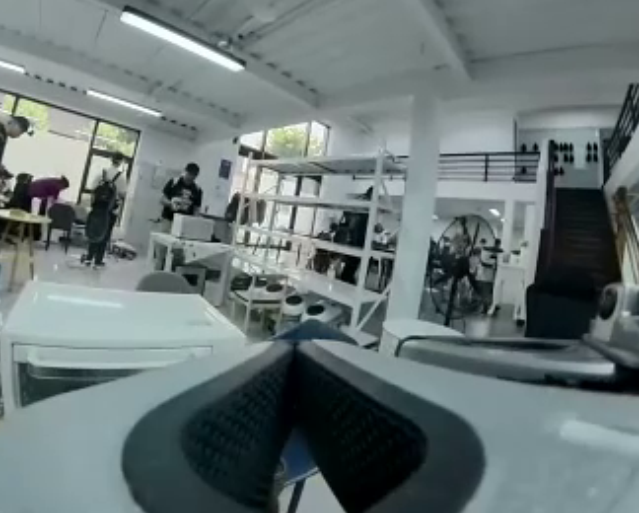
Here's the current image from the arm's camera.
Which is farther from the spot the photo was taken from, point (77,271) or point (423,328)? point (77,271)
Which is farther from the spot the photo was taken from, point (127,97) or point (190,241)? point (127,97)
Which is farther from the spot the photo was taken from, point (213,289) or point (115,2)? point (213,289)
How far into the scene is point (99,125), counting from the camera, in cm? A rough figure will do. 379
